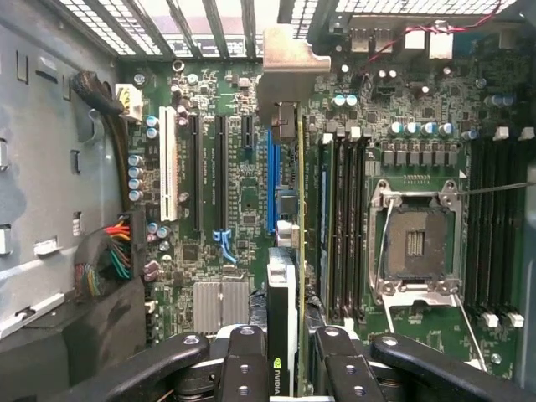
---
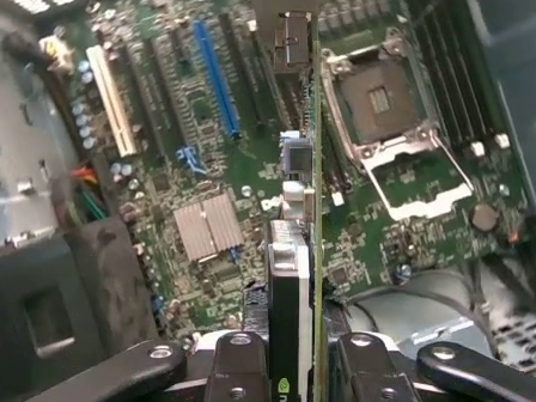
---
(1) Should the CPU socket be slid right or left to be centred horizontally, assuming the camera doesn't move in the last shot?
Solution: left
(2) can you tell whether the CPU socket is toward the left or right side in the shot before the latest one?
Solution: right
